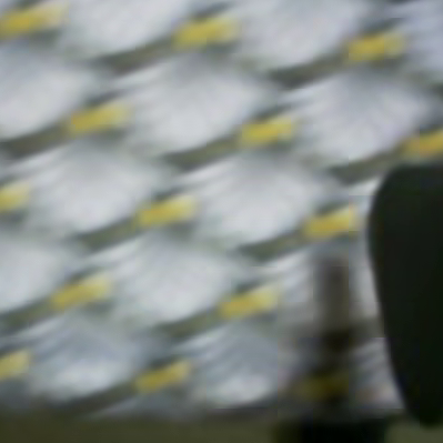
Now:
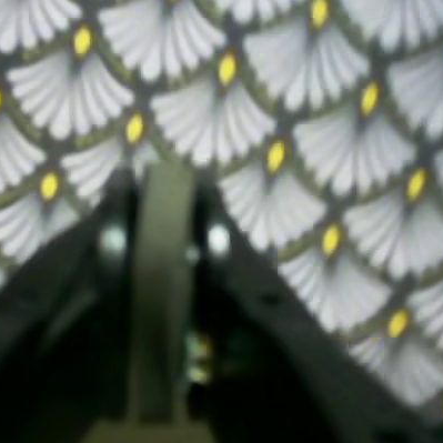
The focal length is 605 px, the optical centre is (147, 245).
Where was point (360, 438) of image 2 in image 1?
on the gripper
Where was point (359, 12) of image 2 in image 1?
out of view
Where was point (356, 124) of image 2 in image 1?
out of view
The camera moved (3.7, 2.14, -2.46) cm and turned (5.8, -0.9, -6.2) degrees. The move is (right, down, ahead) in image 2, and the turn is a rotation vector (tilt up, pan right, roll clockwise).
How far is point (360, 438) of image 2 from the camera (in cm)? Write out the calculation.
In image 1: it moves with the camera, so can't triangulate
Depth by eye ≈ 6.3 cm
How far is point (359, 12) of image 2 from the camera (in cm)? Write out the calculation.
In image 1: out of view, so can't triangulate
Depth by eye ≈ 15.9 cm
